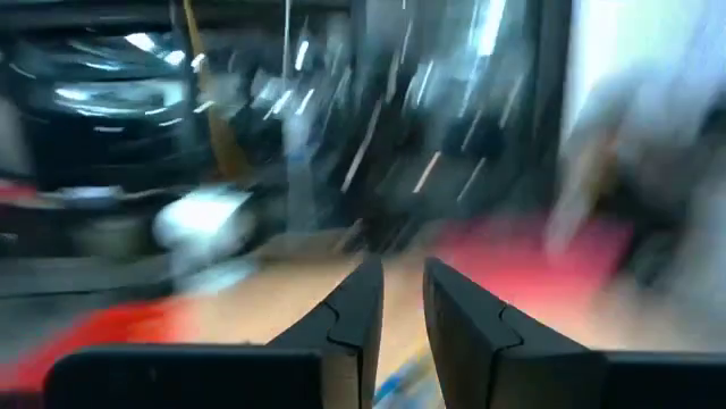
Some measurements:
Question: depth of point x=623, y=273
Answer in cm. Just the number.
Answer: 65.3

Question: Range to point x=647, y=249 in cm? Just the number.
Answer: 68.7

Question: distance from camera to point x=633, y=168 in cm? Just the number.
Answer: 70.5

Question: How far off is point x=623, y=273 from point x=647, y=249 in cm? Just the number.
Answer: 8.7

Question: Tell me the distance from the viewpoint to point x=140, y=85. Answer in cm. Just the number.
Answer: 95.9

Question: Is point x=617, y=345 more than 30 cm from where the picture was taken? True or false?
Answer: true

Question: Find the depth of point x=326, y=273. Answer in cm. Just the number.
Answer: 77.5

